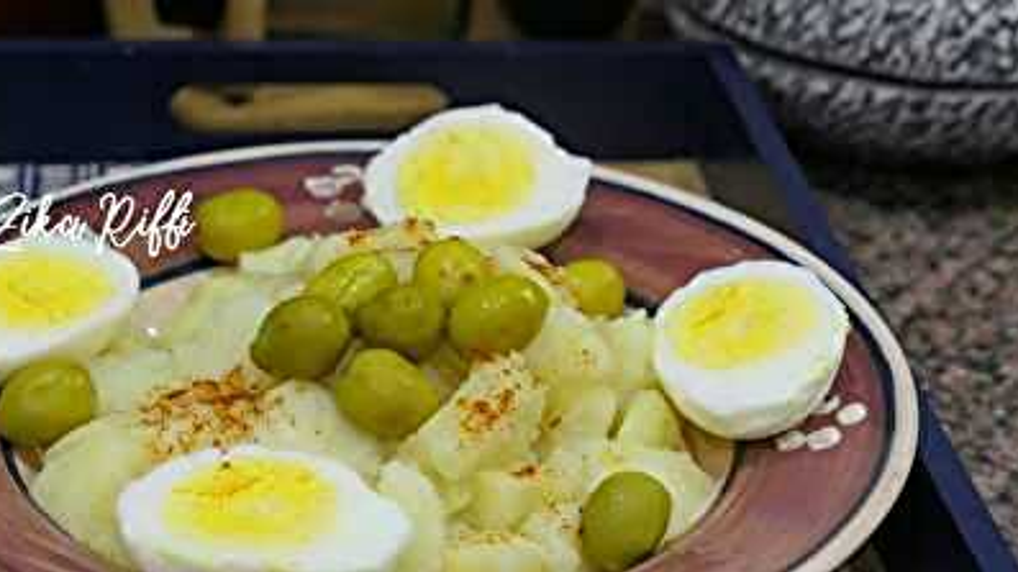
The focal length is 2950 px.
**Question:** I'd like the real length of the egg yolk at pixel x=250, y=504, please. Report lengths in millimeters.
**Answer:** 34 mm

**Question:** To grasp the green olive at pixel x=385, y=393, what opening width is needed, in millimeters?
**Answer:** 20 mm

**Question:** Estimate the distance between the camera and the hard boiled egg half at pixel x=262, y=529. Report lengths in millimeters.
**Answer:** 579 mm

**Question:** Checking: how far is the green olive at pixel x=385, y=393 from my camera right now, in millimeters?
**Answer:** 612 mm

